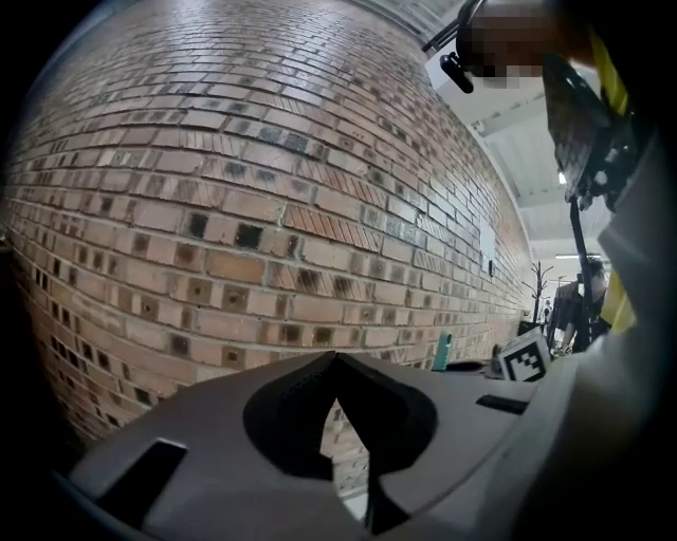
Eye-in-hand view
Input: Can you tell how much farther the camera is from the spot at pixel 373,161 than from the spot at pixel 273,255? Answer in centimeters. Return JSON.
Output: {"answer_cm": 9.1}
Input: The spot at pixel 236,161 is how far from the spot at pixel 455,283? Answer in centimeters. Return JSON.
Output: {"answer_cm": 78.3}
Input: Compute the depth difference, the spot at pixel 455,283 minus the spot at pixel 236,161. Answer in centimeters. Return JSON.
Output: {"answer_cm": 29.7}
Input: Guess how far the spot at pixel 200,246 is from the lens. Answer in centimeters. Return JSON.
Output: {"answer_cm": 23.8}
